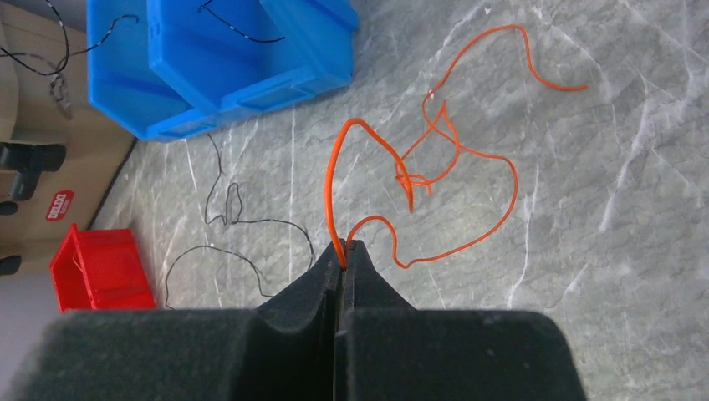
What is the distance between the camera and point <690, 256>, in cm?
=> The depth is 20.4cm.
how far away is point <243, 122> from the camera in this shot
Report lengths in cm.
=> Depth: 42.8cm.
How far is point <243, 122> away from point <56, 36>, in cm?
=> About 36.4cm.
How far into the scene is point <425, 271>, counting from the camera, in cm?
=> It's 29.6cm away.
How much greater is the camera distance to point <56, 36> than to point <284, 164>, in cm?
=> 14.5cm behind.
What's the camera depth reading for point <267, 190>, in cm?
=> It's about 40.4cm away.
